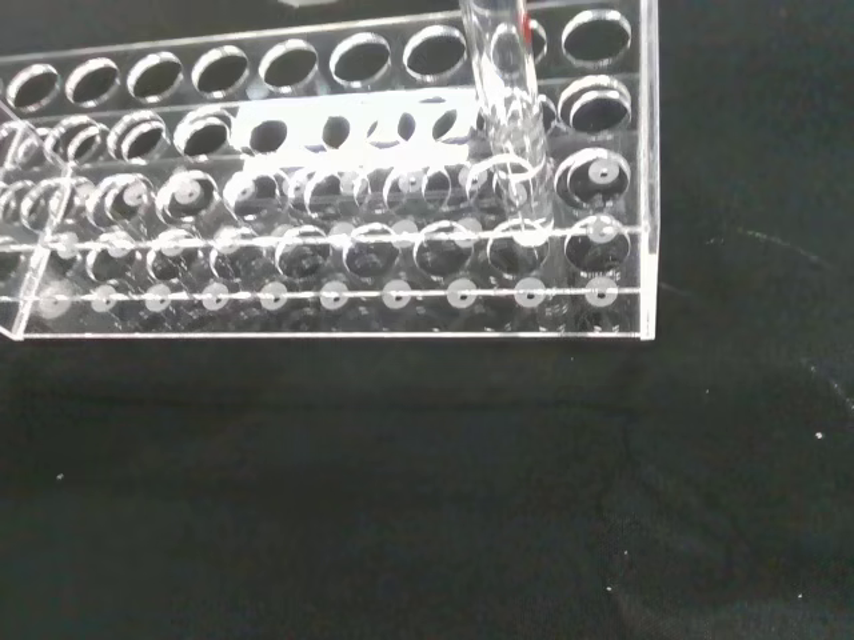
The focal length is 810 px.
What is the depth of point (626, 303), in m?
0.271
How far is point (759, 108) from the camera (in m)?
0.293
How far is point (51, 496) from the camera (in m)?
0.289
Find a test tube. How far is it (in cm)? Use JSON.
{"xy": [497, 23], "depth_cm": 20.5}
